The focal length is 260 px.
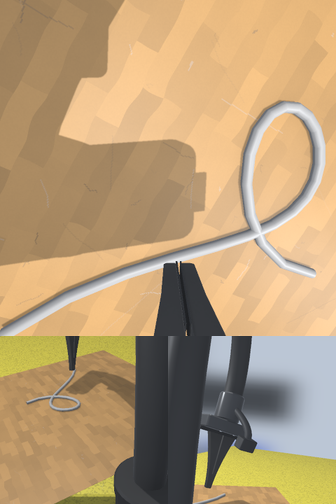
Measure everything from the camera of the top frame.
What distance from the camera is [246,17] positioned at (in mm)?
130

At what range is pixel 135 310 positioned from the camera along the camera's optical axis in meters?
0.153

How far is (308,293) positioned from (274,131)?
12.4 centimetres

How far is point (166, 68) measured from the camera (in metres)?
0.124

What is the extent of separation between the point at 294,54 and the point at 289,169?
0.064 metres

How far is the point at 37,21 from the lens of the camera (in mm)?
104

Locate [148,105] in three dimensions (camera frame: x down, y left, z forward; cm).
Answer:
(-3.0, 0.9, 12.6)

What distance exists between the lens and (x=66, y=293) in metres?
0.133

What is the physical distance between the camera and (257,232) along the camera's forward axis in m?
0.157

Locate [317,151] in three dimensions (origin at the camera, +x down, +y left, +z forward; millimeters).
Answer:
(-9, -86, 157)

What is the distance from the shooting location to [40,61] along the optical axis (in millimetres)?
108

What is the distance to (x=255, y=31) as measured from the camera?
133 millimetres

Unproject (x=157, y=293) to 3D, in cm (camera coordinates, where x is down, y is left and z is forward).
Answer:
(7.4, 0.6, 15.5)

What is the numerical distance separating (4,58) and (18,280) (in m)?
0.105

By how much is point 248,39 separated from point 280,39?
0.059 ft

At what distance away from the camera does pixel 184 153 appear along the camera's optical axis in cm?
13.8
